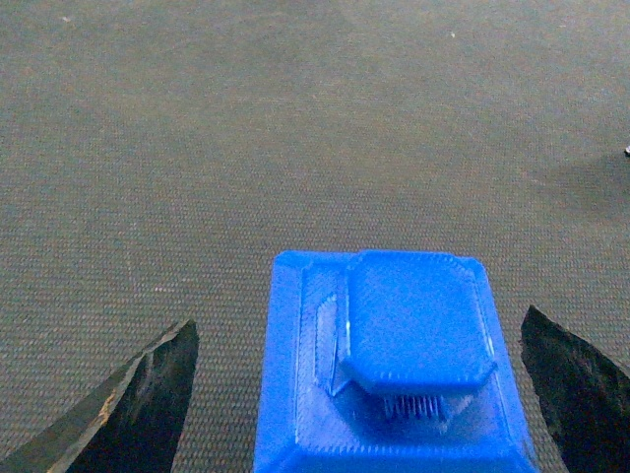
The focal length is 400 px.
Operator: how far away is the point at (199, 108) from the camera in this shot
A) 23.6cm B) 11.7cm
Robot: A
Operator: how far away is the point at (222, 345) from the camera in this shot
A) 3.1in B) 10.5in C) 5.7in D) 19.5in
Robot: C
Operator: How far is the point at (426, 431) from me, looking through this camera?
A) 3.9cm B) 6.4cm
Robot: B
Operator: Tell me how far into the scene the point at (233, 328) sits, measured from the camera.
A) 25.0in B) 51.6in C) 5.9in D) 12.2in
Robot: C
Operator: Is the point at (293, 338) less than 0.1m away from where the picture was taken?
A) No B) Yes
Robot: B
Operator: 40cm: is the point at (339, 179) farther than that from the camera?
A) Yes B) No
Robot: B
